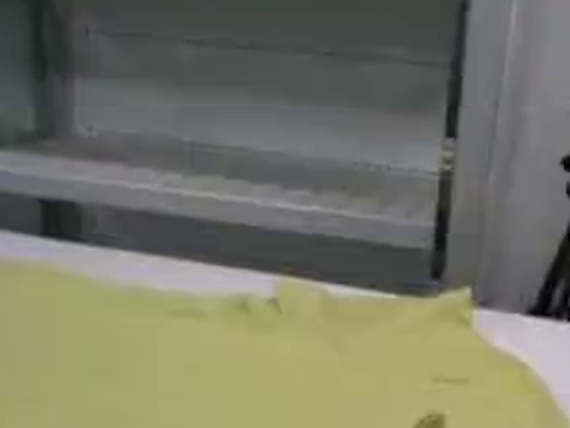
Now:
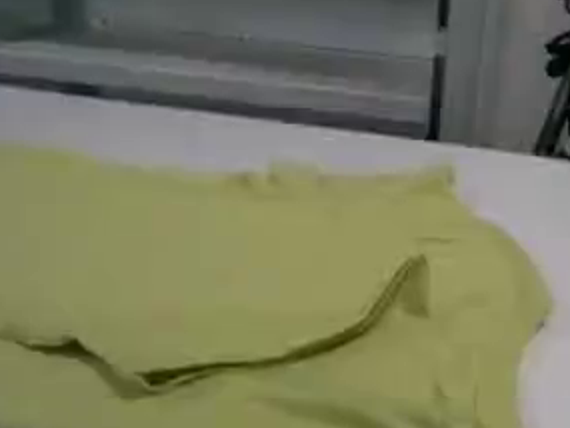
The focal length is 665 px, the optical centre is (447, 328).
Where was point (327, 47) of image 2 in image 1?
[326, 159]
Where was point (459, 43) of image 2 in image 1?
[467, 161]
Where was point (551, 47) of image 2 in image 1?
[567, 164]
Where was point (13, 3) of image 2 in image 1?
out of view
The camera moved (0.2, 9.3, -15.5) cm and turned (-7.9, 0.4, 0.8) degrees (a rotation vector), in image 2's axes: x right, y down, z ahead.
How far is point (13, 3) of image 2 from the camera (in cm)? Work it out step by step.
Same point in image 1: out of view, so can't triangulate
Estimated depth ≈ 132.6 cm
